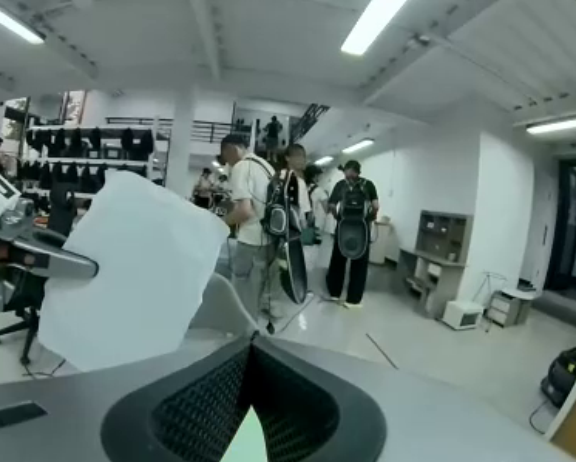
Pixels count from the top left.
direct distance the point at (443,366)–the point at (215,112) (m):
6.5
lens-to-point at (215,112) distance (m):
5.4
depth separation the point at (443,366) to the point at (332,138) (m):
3.3
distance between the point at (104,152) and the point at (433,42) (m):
3.5
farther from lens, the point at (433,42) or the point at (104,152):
point at (104,152)
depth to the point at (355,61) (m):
2.3
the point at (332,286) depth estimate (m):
3.0
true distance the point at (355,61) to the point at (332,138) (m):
2.8
